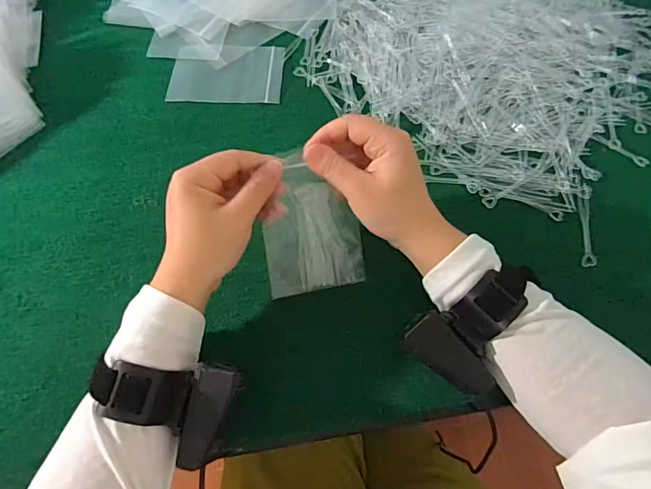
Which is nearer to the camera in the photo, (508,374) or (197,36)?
(508,374)

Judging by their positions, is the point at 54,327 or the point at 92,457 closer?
the point at 92,457

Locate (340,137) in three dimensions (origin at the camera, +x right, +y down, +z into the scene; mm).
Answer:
(12, -80, 332)

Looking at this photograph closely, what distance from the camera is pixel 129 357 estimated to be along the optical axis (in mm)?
296

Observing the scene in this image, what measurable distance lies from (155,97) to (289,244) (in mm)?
248

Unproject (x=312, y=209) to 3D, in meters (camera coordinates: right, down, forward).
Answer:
(-0.010, -0.028, 0.356)

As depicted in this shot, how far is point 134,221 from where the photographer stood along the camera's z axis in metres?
0.416

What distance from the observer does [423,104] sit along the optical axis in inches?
17.79

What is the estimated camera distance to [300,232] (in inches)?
14.16

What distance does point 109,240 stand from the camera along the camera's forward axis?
1.343ft

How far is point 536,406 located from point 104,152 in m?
0.446

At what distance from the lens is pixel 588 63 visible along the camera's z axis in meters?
0.474

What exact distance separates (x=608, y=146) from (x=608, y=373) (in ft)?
0.839

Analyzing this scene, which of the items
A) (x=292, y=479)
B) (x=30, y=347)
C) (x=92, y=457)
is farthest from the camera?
(x=292, y=479)

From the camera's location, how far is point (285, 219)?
1.154ft

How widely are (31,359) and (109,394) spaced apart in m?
0.123

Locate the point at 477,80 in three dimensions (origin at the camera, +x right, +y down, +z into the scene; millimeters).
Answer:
(158, -171, 456)

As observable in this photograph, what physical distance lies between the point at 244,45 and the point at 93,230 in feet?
0.849

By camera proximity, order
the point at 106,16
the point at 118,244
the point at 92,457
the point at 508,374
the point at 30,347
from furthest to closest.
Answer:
the point at 106,16, the point at 118,244, the point at 30,347, the point at 508,374, the point at 92,457

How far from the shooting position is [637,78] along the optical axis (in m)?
0.469

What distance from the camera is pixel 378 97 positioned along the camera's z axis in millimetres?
460

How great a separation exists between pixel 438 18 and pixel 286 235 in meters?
0.310

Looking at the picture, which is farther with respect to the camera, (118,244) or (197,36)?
(197,36)
